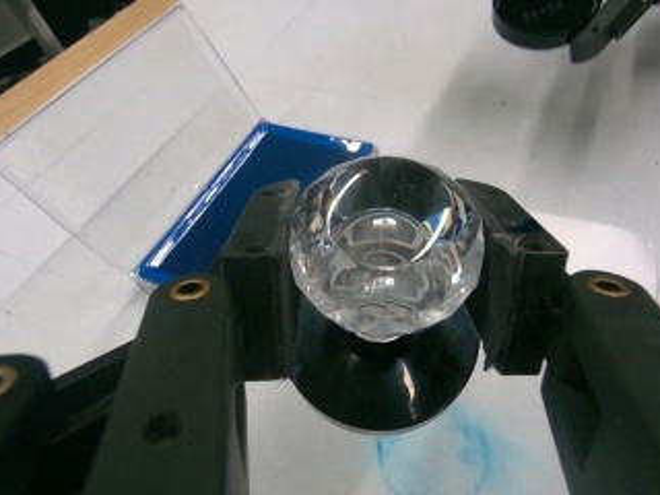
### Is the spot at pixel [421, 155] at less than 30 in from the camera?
Yes.

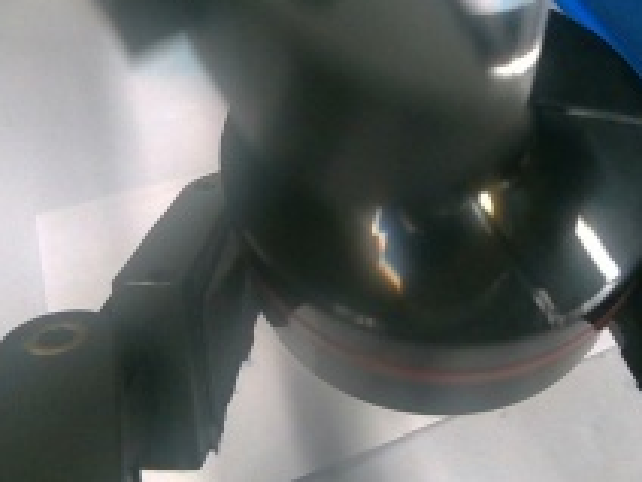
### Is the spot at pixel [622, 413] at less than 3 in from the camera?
No.

